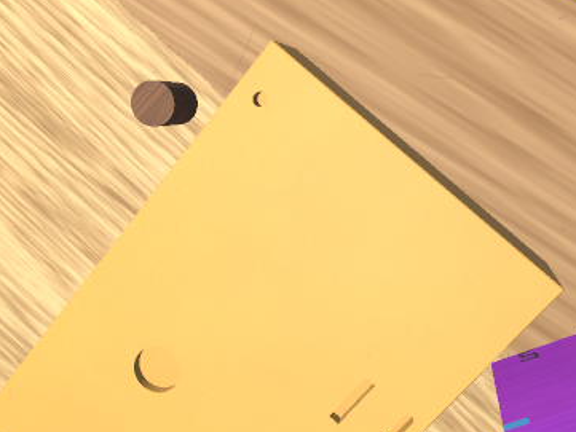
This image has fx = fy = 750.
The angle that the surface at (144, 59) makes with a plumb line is 90 degrees.
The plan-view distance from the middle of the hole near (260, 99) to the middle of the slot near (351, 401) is 0.12m.
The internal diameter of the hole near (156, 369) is 0.02m.
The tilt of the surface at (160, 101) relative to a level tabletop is 0 degrees.
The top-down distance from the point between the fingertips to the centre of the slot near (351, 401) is 0.05m.
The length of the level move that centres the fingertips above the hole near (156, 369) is 0.10m.
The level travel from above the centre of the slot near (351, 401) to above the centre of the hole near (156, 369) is 0.08m.
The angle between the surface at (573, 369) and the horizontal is 90 degrees.
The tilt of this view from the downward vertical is 14 degrees.
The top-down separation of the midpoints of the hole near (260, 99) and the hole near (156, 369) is 0.12m.
